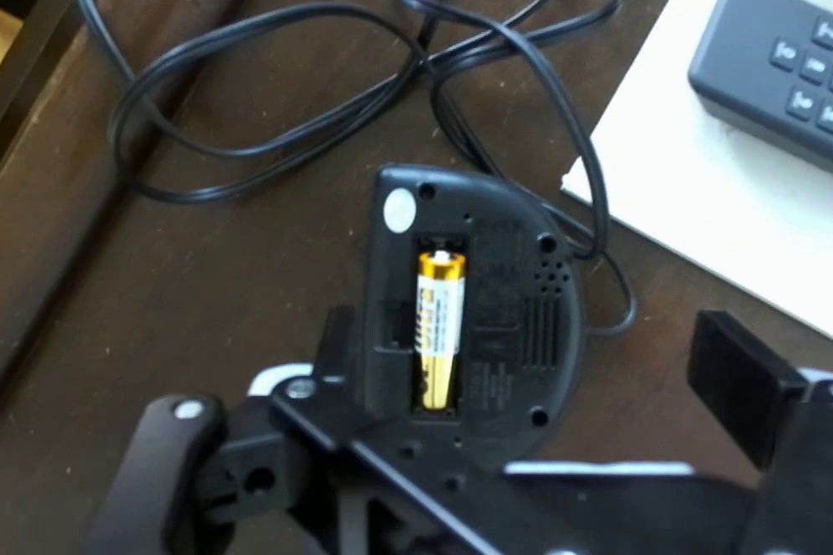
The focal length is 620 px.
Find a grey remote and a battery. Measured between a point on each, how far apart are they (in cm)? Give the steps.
Grey remote: pixel (822, 93), depth ≈ 18.4 cm
Battery: pixel (441, 327), depth ≈ 18.9 cm
Gap in the image plane ≈ 13.3 cm
Depth gap = 18.9 - 18.4 = 0.5 cm
Distance = √(gap in the image plane² + depth gap²) = √(13.3² + 0.5²) = 13.3 cm
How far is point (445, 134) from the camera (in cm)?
23.0
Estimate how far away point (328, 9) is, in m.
0.214
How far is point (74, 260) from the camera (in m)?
0.241
